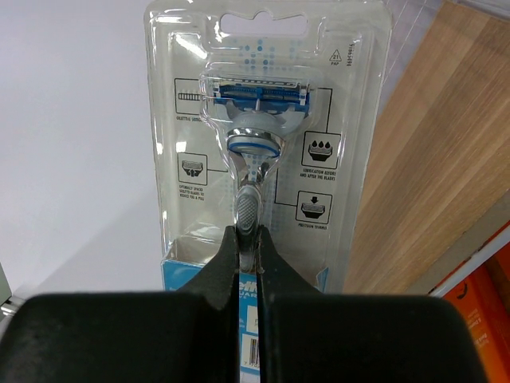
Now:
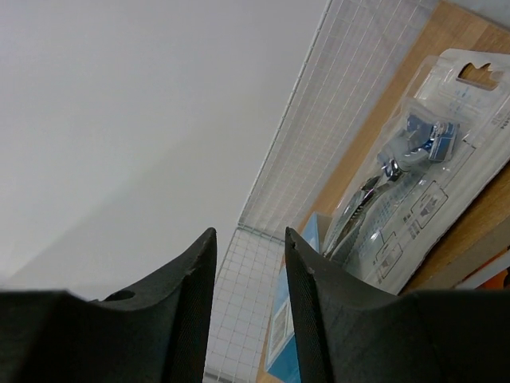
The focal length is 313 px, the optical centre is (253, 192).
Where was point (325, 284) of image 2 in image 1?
on the gripper
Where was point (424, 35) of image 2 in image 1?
[430, 34]
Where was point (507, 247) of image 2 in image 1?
moved
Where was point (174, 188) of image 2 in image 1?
hidden
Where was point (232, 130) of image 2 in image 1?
hidden
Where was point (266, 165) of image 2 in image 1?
hidden
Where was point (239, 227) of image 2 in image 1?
hidden
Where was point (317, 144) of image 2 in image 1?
hidden
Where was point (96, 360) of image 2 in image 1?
on the gripper
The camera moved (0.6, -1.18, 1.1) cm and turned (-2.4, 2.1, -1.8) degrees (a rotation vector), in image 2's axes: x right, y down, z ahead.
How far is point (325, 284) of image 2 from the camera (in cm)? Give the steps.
Same point in image 1: it moves with the camera, so can't triangulate
Estimated depth ≈ 8.2 cm
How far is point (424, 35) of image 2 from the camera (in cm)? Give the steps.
Same point in image 1: (430, 34)
Lens distortion: small
Without the rotation = (430, 34) rotated by (2.4, -2.1, 1.8) degrees = (424, 26)
Shift in y = 26 − 35 = -9 px, too small to triangulate
Estimated depth ≈ 21.5 cm
